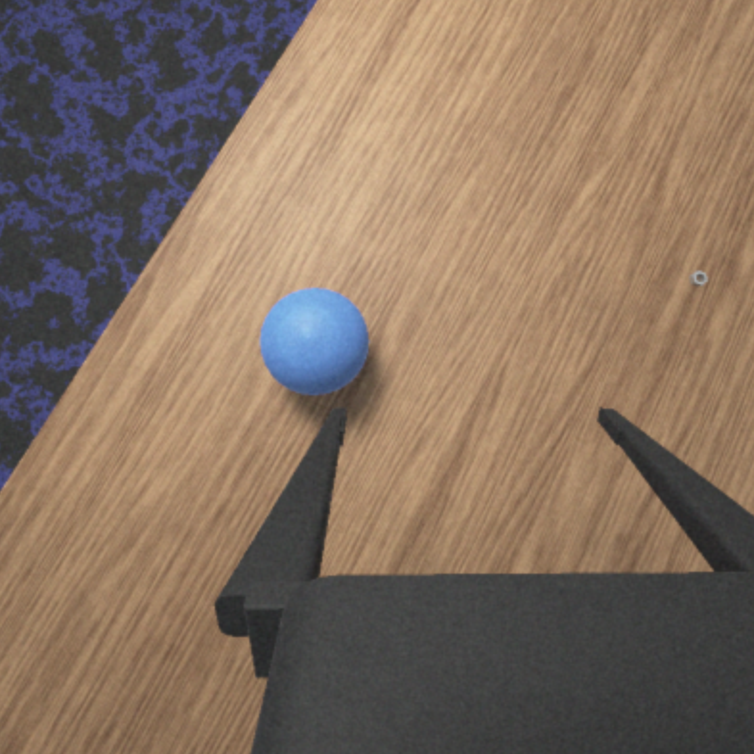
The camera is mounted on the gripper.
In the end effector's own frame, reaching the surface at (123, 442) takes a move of 0.21 meters to the left, 0.08 meters down and 0.10 meters forward.
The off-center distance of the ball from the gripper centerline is 0.07 meters to the left.
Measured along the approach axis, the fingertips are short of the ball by 0.08 meters.
